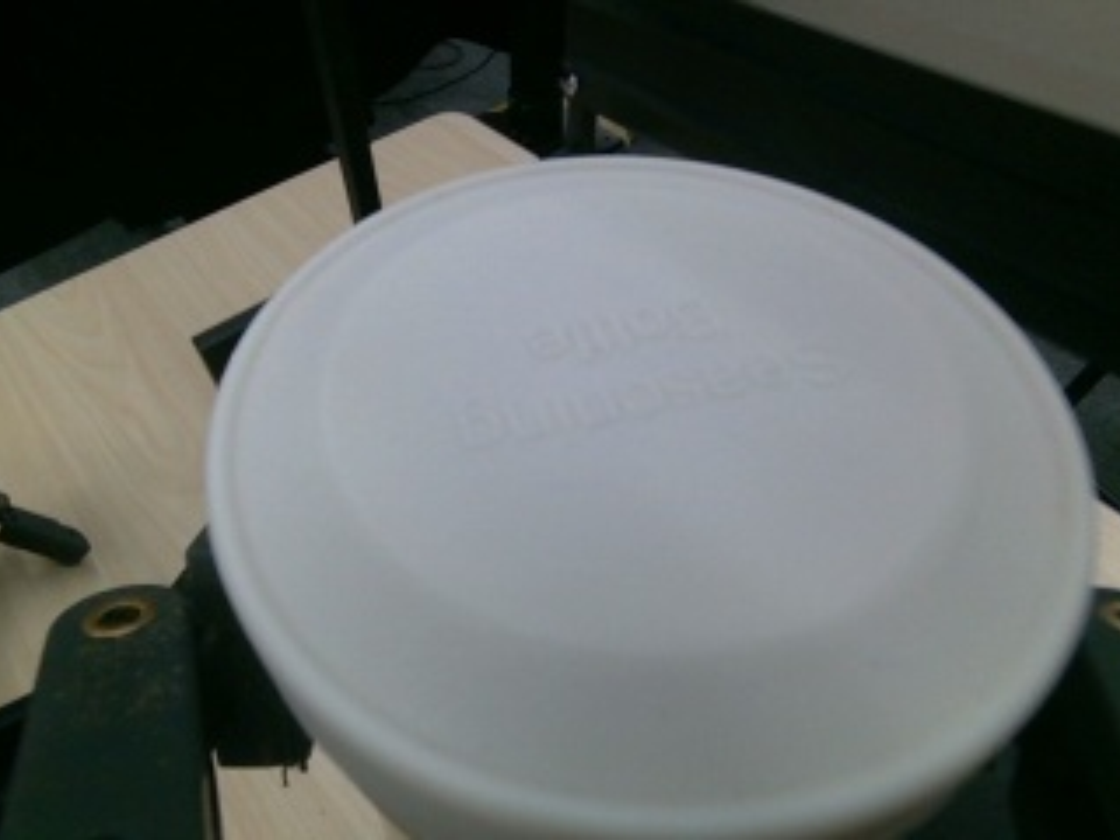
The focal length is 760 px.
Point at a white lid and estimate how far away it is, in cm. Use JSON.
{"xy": [642, 474], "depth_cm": 7.2}
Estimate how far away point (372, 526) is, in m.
0.069
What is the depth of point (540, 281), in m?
0.089
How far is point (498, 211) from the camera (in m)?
0.096
